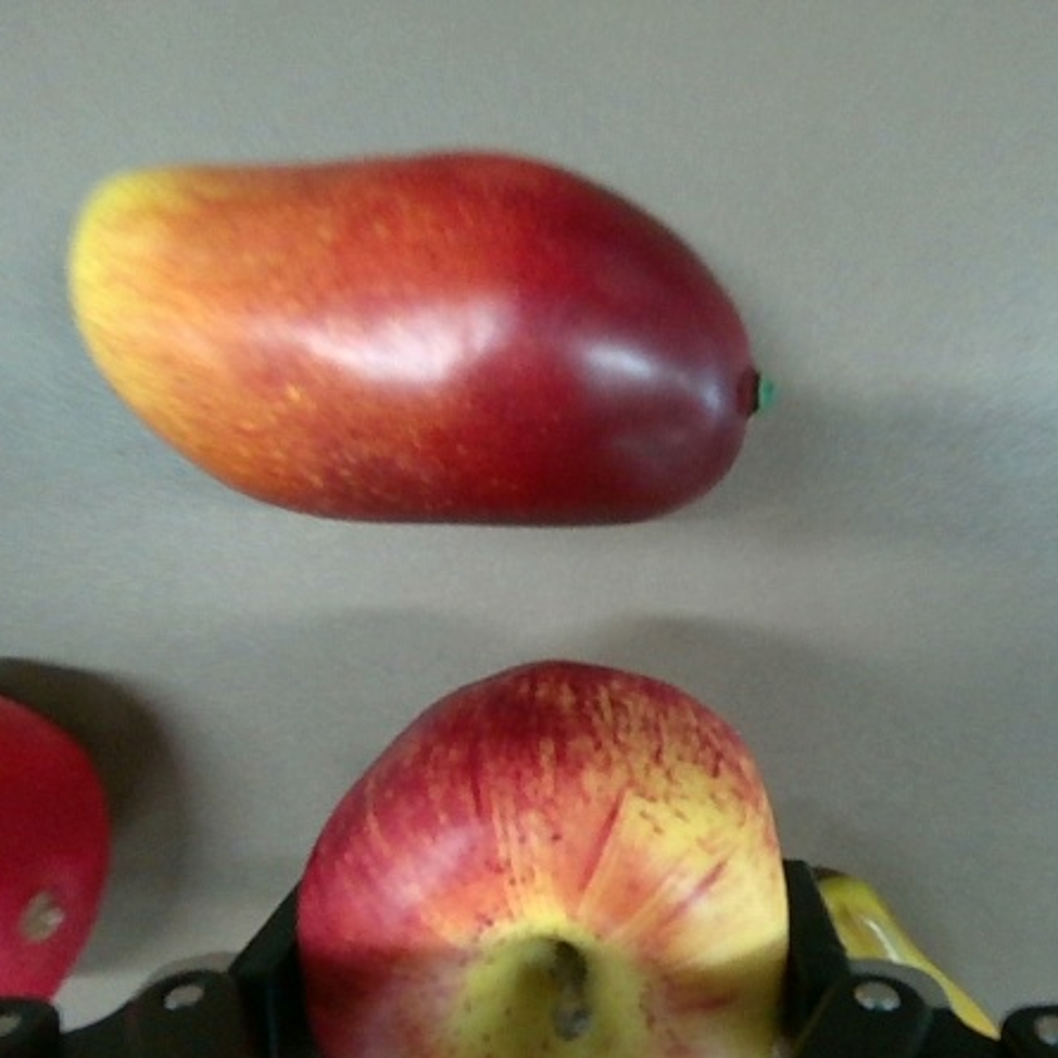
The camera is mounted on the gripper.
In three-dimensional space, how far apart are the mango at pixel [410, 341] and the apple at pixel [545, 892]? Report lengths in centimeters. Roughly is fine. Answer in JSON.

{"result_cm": 8}

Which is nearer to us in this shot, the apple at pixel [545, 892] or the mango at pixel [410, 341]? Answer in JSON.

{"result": "apple"}

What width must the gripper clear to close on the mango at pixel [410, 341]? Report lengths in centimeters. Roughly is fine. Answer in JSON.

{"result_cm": 6}

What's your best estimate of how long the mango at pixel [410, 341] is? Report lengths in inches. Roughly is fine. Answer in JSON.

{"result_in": 4}

